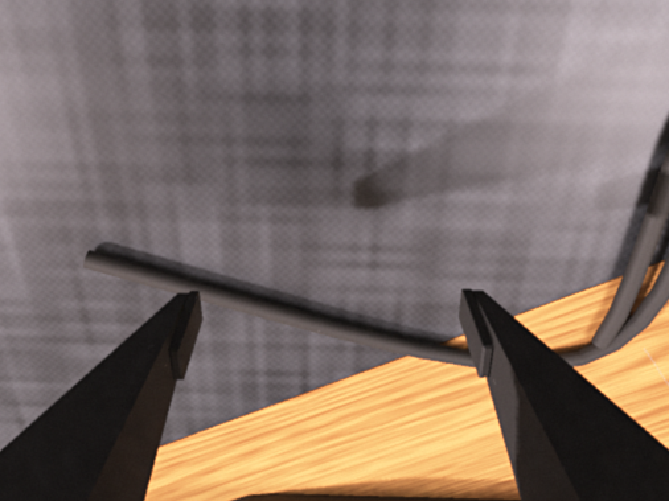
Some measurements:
**Question:** Depth reading at the point at [610, 81]?
**Answer:** 15.3 centimetres

**Question:** The point at [282, 225] from the point at [663, 98], distance?
**Answer:** 10.4 centimetres

**Question:** Depth estimate for the point at [282, 225], please.
**Answer:** 17.5 centimetres

**Question:** I'm trying to figure out if the point at [439, 53] or the point at [594, 336] is closer to the camera. Which?
**Answer:** the point at [439, 53]

**Question:** Which one is closer to the lens, the point at [255, 284] or the point at [663, 98], in this image?
**Answer:** the point at [663, 98]

**Question:** Depth to the point at [553, 200], please.
**Answer:** 17.0 centimetres

